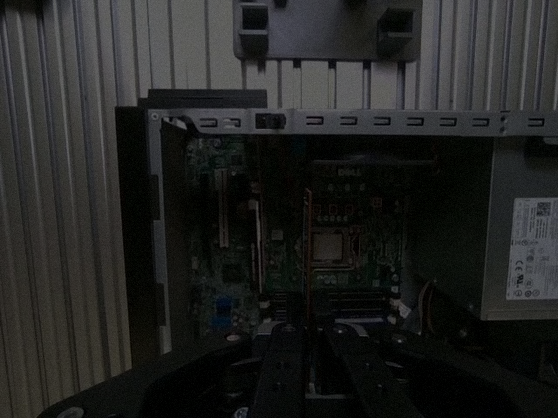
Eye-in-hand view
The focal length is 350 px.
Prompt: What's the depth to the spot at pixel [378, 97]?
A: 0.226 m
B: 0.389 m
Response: B

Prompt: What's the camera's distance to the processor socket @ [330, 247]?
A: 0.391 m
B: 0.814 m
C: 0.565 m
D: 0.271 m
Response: A

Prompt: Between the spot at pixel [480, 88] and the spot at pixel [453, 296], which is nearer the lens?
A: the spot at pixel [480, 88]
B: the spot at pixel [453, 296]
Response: B

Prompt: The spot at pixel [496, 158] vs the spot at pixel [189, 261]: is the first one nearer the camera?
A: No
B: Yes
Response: B

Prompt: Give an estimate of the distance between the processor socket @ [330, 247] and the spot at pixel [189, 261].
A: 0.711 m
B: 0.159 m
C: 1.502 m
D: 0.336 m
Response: B

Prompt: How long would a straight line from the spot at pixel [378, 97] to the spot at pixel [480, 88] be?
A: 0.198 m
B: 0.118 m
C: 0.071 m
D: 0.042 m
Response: B

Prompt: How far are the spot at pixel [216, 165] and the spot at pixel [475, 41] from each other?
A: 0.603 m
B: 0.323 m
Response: B

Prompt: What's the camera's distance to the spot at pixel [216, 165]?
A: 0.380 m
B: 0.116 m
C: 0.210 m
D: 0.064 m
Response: A

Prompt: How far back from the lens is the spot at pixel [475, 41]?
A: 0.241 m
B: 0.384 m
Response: B

